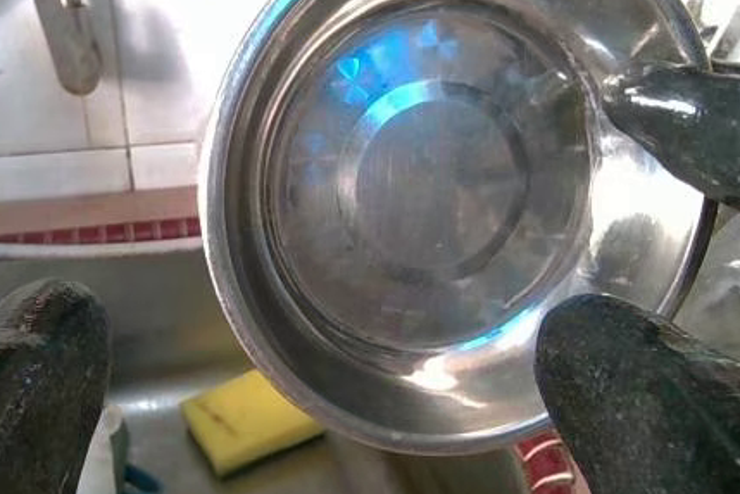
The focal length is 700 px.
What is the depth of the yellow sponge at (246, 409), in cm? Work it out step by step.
Physical size ≈ 6.8 cm
Endpoints: (233, 378), (267, 456)
Size in the image = sqrt((267 - 233)^2 + (456 - 378)^2) = 85 px
Distance from the camera = focal length * physical size / size in the image = 700 * 6.8 / 85 = 56.0 cm
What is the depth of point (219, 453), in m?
0.496
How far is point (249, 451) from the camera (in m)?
0.500
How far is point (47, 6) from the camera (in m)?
0.429
